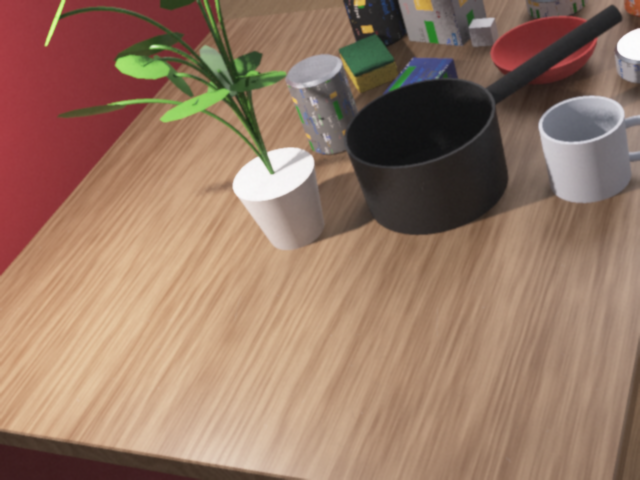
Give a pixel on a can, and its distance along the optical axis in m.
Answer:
(322, 101), 1.131 m

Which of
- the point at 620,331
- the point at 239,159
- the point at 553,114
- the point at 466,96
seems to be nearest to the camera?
the point at 620,331

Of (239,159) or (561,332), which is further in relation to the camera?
(239,159)

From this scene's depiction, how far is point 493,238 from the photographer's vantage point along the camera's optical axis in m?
0.965

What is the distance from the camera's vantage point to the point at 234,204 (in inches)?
45.97

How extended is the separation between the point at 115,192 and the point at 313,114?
1.064 feet

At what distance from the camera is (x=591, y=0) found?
50.62 inches

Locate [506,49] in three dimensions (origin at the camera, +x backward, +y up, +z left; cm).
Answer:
(-120.8, 25.1, -24.6)

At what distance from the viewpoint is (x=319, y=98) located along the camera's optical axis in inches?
44.43

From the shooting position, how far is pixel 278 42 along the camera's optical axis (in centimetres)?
149.5

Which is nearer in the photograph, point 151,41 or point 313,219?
point 151,41

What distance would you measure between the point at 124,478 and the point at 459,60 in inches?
32.16

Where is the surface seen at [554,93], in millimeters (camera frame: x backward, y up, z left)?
(-1137, 182, -291)

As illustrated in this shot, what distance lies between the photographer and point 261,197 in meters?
1.002

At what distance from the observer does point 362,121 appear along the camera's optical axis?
3.490 feet

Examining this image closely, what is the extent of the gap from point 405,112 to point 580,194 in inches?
9.43

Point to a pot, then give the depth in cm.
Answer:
[439, 131], 110.6 cm

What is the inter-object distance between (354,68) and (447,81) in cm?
24.9

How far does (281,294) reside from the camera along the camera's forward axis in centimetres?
100.2
